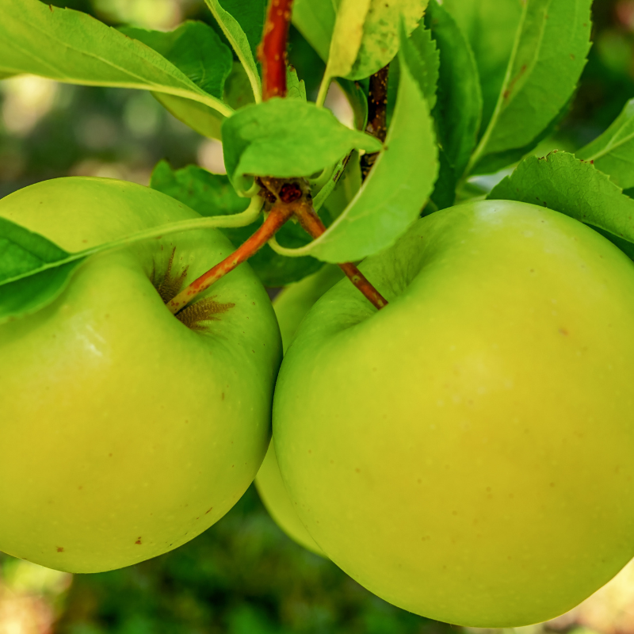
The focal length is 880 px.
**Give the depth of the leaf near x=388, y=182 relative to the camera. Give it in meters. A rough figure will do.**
It's about 0.16 m away.

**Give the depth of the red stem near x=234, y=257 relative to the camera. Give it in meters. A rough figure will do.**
It's about 0.18 m away.

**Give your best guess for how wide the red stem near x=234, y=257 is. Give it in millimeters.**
Around 3 mm, I'd say.

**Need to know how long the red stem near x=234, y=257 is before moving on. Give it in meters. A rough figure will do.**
I'd put the red stem near x=234, y=257 at 0.03 m.

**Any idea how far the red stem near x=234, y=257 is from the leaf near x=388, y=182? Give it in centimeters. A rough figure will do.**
Approximately 4 cm.

